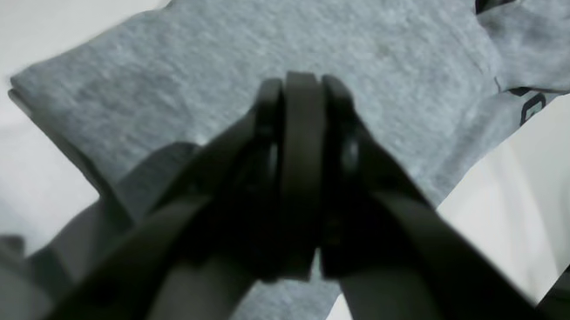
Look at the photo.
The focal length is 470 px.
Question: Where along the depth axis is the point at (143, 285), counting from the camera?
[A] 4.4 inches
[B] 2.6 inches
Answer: B

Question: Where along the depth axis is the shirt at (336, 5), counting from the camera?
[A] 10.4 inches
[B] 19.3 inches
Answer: A

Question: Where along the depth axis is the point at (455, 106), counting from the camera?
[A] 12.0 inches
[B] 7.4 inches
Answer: A

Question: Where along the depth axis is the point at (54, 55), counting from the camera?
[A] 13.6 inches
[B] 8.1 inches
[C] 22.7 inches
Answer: B

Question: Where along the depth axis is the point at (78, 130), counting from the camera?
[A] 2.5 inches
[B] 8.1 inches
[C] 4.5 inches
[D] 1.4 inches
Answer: B

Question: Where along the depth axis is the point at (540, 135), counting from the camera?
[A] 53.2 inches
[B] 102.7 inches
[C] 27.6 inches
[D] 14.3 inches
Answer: D

